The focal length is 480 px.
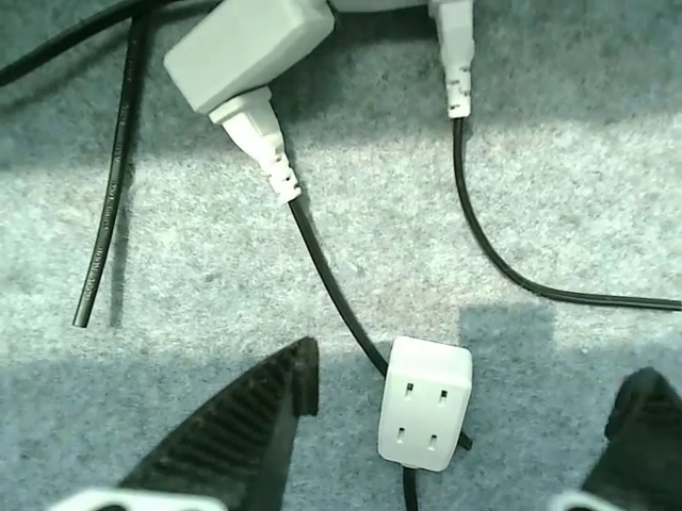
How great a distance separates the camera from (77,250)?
0.619ft

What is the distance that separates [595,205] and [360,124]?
90 mm

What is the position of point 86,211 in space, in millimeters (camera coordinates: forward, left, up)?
(184, 101, 17)

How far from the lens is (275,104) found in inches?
6.72

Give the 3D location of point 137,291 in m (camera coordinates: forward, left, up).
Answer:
(0.192, 0.085, -0.014)

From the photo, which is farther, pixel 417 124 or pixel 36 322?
pixel 36 322

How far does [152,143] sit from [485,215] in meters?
0.12

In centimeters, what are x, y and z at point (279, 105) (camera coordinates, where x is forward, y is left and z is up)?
(17.1, 2.6, 5.4)

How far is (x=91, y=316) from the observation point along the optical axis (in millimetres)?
196

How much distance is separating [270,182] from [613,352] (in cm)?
14.8

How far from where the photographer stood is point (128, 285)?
19.1 centimetres

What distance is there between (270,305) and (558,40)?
140 mm

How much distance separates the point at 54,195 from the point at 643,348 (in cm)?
23.4

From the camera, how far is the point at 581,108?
166 mm

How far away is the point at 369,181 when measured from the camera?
17.6 centimetres

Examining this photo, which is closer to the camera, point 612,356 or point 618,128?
point 618,128

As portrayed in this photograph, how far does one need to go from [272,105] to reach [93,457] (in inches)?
6.80

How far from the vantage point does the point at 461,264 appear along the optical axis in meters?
0.18

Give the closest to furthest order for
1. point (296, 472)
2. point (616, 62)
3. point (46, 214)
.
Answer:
point (616, 62), point (46, 214), point (296, 472)

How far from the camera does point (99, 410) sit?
0.21 meters

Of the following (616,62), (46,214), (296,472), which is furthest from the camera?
(296,472)

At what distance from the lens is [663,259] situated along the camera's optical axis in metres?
0.18

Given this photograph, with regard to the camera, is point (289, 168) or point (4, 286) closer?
point (289, 168)
